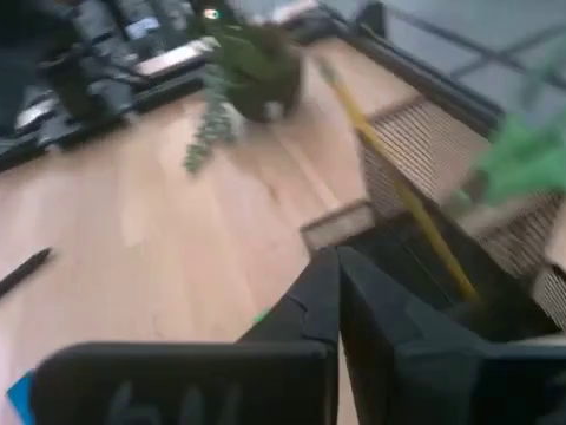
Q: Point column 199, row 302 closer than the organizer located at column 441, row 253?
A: no
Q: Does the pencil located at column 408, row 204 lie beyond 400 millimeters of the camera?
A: no
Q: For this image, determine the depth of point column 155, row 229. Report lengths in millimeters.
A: 359
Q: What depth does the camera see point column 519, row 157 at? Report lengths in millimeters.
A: 169
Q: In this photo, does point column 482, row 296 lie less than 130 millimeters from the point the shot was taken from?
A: no
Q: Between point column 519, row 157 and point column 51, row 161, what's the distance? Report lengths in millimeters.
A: 529
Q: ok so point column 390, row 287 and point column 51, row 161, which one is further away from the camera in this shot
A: point column 51, row 161
